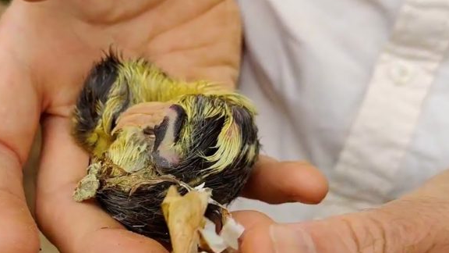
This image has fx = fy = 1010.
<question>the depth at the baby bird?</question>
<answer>Around 273 mm.</answer>
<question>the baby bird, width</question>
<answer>Around 45 mm.</answer>
